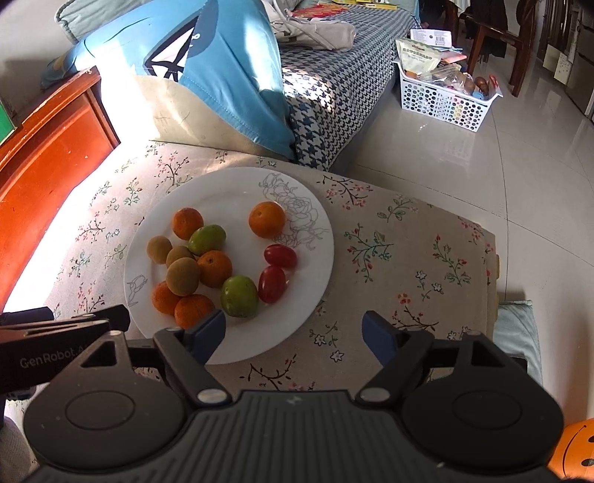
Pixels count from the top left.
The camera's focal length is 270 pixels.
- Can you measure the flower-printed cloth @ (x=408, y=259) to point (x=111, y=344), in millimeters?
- Straight line: 233mm.
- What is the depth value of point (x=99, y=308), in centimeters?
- I'd estimate 23.7cm.
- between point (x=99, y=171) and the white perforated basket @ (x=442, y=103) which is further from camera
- The white perforated basket @ (x=442, y=103) lies farther out.
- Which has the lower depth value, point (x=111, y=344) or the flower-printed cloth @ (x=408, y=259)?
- The nearer one is point (x=111, y=344).
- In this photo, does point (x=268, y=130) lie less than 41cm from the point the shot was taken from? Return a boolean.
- true
